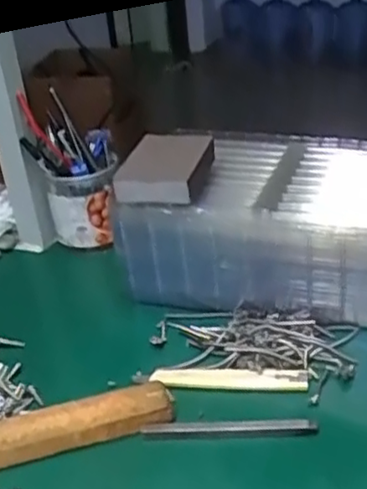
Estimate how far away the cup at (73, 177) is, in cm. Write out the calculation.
Opposite edges: (49, 86), (111, 243)
Physical size ≈ 17.9 cm
Apparent size = √((111 − 49)² + (243 − 86)²) = 169 px
Focal length ≈ 670 px
Depth = focal length × physical size / apparent size = 670 × 17.9 / 169 = 71.0 cm
